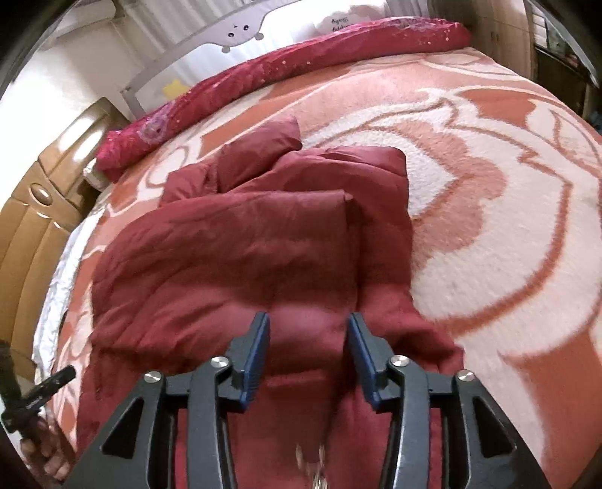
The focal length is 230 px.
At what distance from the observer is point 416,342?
11.1 cm

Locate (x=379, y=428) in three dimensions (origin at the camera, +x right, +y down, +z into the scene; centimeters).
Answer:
(3.9, 8.9, 9.2)

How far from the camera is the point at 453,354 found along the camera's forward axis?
0.103m

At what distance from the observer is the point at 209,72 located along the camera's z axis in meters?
1.109

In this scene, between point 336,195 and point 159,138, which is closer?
point 336,195

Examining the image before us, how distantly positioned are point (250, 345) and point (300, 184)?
11.9 cm

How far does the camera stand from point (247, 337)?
0.095 metres

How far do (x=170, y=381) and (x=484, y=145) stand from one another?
0.376 m

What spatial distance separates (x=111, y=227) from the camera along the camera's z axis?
0.526 m

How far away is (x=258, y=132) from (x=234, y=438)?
337 millimetres

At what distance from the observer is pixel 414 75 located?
1.195 feet

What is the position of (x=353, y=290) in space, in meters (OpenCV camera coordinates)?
(0.029, 0.019, 0.137)

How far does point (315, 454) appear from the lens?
3.95 inches

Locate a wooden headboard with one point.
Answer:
(34, 225)

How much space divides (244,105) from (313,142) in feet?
1.441

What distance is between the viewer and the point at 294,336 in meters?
0.119

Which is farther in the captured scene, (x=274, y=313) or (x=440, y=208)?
(x=440, y=208)

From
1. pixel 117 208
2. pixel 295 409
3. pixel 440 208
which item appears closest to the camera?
pixel 295 409
